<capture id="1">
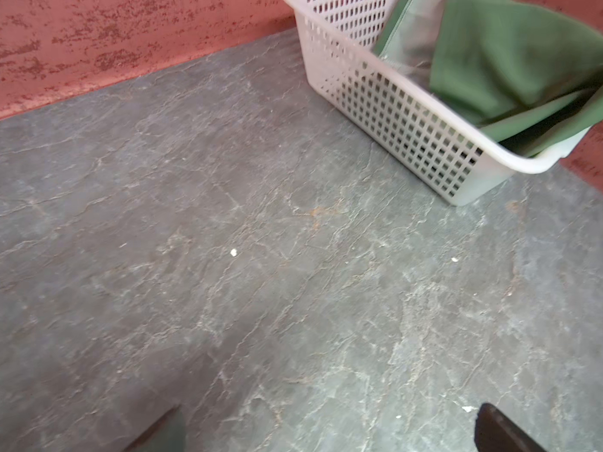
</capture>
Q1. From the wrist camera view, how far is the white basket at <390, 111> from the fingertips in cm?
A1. 31.3cm

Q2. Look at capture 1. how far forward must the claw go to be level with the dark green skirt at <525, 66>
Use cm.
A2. 35.0cm

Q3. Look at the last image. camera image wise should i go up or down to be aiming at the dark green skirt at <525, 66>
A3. up

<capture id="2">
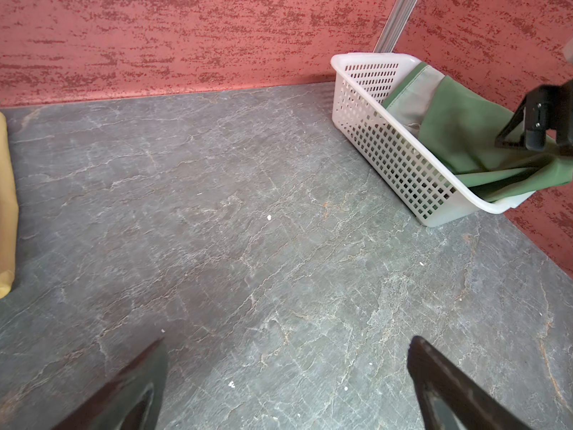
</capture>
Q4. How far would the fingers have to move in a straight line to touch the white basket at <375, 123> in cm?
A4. 38.0cm

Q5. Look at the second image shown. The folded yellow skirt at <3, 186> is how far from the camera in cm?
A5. 24.7cm

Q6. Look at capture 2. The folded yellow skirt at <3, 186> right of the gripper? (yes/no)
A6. no

